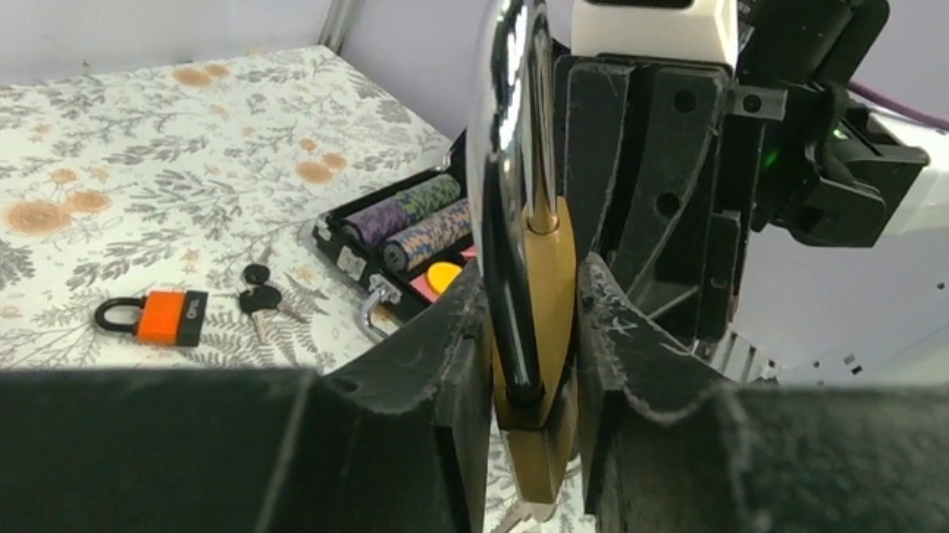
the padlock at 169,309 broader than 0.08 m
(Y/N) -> N
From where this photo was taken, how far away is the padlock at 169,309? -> 47.9 cm
